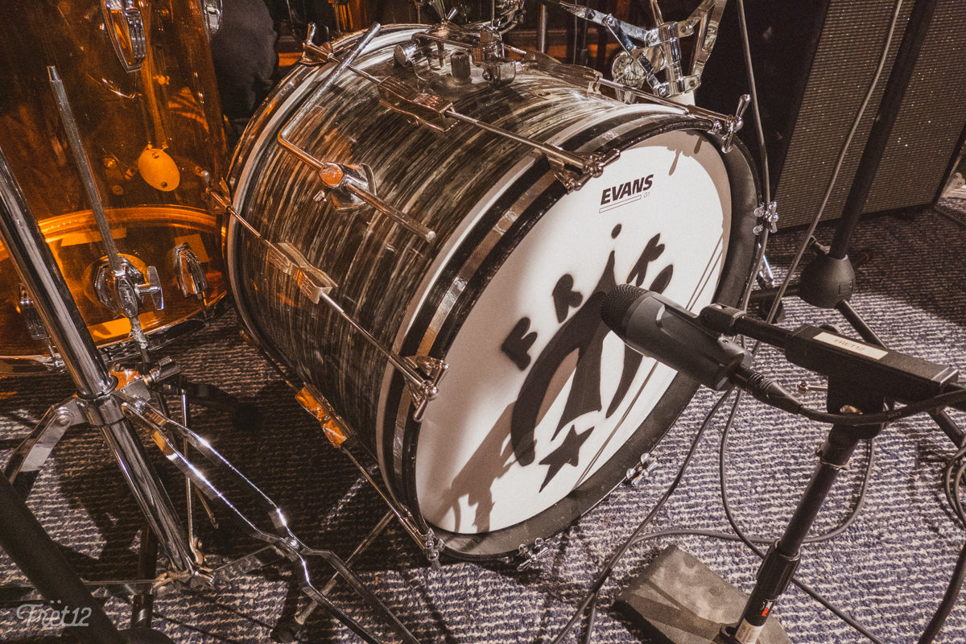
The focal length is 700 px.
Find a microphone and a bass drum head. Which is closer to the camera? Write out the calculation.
Microphone: at (672, 336), depth ~ 60.1 cm
Bass drum head: at (555, 342), depth ~ 76.8 cm
Compare the depths: 60.1 < 76.8
Closer to the camera: microphone
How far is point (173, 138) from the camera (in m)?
0.959
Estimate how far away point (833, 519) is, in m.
1.012
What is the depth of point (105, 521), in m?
1.000
